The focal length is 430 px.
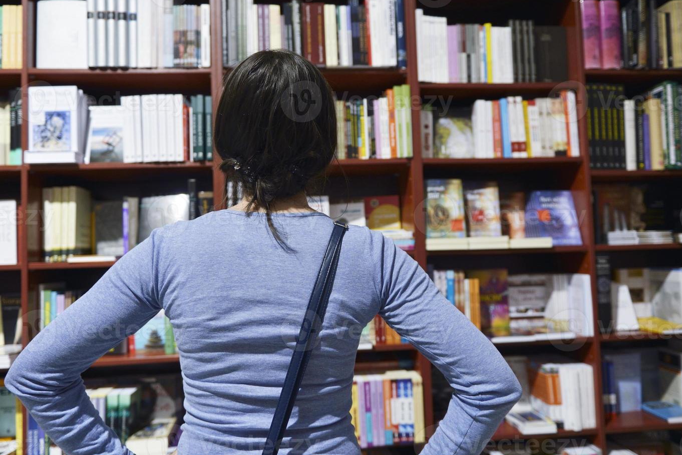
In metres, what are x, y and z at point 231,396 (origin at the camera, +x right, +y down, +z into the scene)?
(-0.18, 0.27, 0.68)

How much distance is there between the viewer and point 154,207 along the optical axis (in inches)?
74.9

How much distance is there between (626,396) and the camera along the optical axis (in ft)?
6.87

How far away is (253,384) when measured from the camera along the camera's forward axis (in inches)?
26.9

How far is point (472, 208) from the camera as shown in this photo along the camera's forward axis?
2.04 m

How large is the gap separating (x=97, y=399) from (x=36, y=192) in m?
0.90

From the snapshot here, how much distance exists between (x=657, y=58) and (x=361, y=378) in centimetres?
202

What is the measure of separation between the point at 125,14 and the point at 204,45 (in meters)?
0.35

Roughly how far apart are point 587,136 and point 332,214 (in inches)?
48.4

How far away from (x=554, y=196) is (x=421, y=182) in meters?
0.70

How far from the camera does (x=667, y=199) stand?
2.25 m

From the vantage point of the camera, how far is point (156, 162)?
1818 millimetres

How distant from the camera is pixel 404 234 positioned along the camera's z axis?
6.18 ft

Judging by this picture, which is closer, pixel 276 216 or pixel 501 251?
pixel 276 216

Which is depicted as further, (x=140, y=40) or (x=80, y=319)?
(x=140, y=40)

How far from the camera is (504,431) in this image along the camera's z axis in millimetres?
1889

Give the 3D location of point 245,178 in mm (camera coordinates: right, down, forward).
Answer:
(-162, -82, 722)

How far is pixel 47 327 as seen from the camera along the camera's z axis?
2.34 feet

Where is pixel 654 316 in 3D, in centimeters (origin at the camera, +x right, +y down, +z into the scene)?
(158, 45, 216)

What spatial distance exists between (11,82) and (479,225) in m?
2.21
